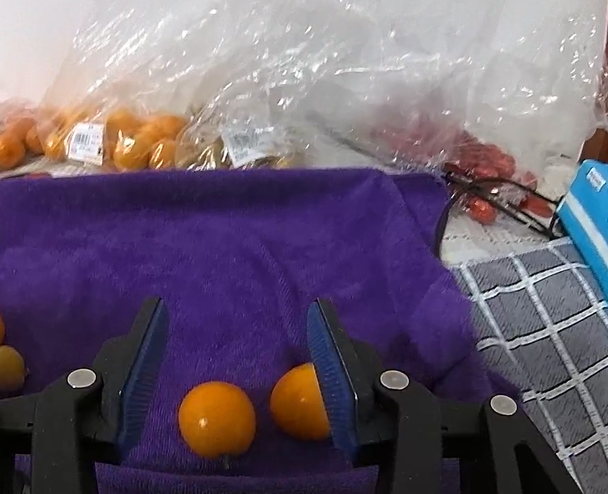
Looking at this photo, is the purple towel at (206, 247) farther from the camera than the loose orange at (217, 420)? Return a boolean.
True
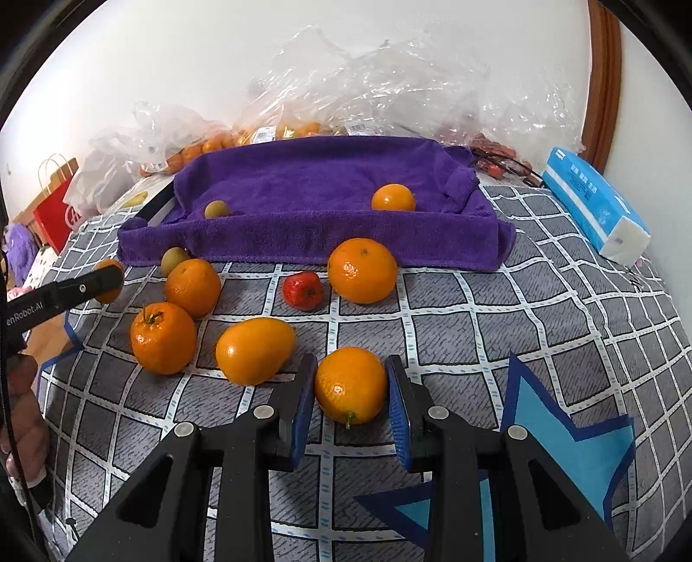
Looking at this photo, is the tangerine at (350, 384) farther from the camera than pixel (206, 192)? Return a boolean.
False
